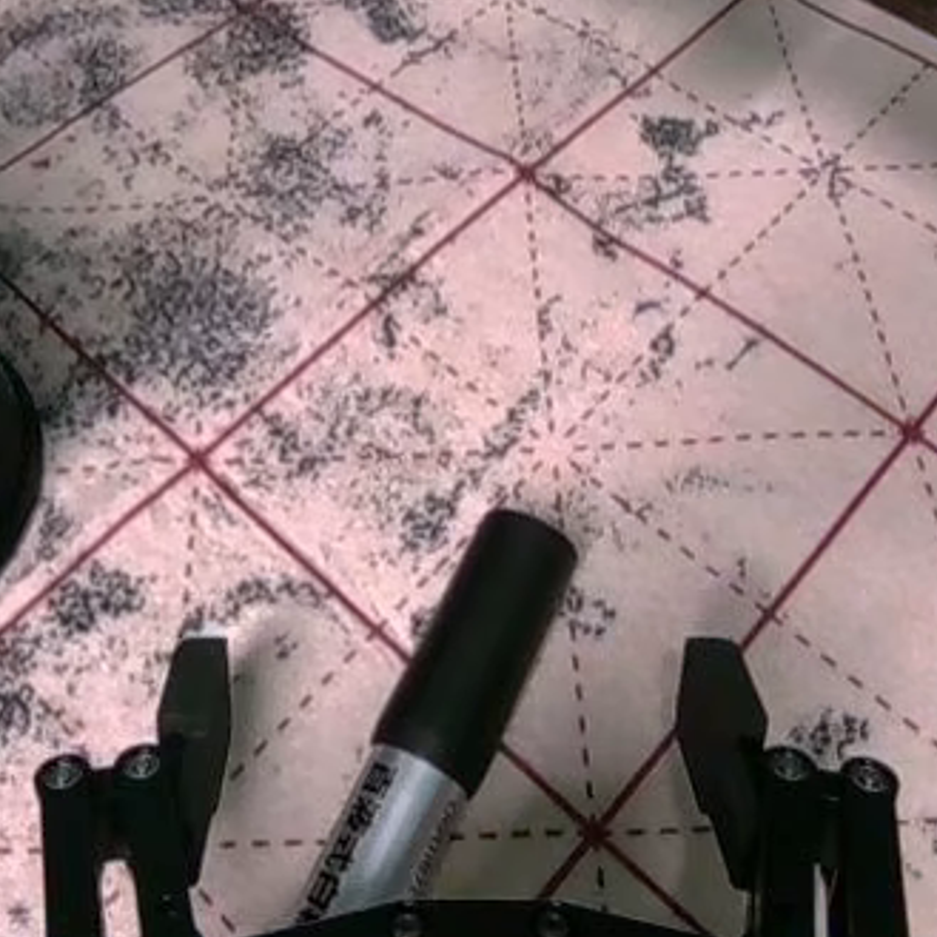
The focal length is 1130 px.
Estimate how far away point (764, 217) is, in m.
0.256
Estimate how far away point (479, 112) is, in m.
0.279
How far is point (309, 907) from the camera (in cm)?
16.8
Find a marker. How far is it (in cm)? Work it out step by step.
Pixel: (440, 733)
Edges: (388, 706), (490, 756)
Size in pixels = √((490 - 388)² + (756 - 706)²) = 114 px
Physical size ≈ 1.8 cm
Depth = focal length × physical size / size in pixels = 1130 × 1.8 / 114 = 17.8 cm
